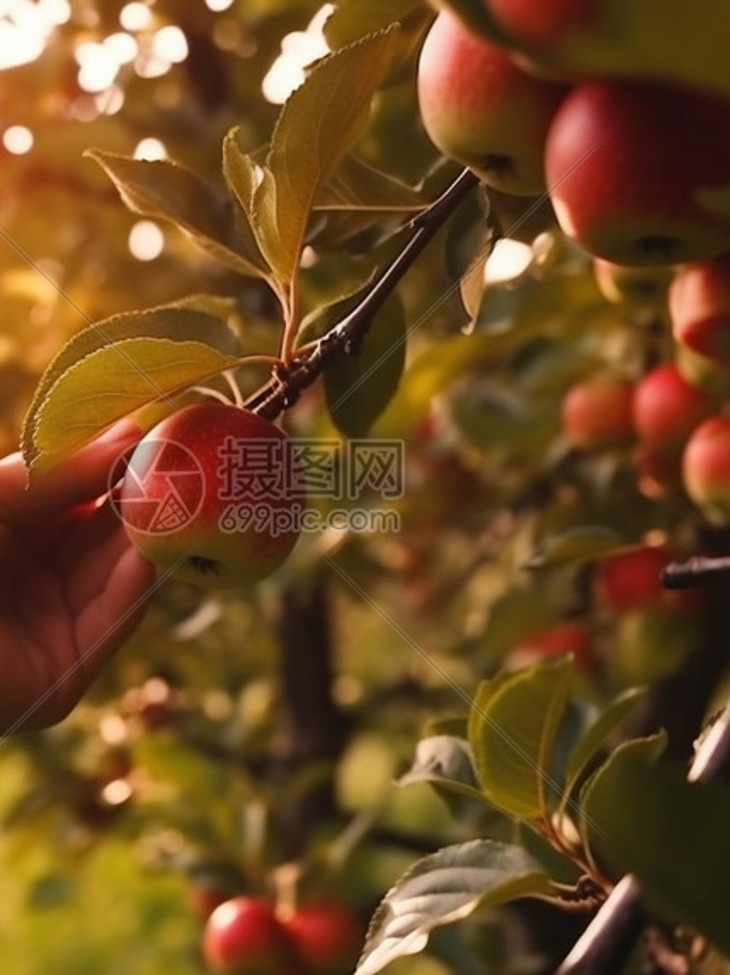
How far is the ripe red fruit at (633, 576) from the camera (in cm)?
119.8
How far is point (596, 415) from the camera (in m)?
1.12
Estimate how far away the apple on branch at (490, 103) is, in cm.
47.4
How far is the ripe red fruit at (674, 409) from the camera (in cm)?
102.9
